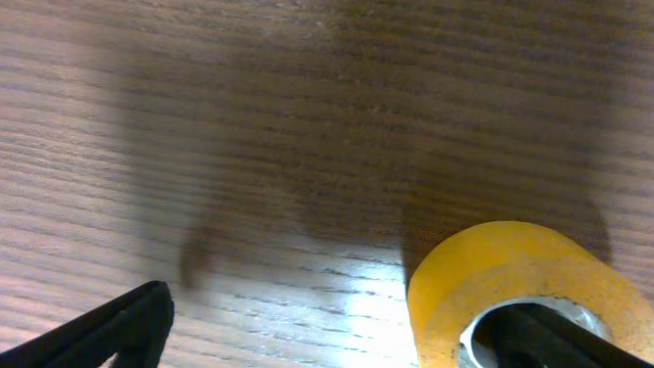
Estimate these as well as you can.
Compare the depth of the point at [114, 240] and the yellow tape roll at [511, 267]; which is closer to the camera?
The yellow tape roll at [511, 267]

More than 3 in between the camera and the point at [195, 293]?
Yes

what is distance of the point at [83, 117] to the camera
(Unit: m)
0.088 m

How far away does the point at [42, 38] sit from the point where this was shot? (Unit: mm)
82 mm

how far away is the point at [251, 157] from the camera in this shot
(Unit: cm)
8.8 cm

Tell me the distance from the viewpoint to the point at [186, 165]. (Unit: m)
0.090 m

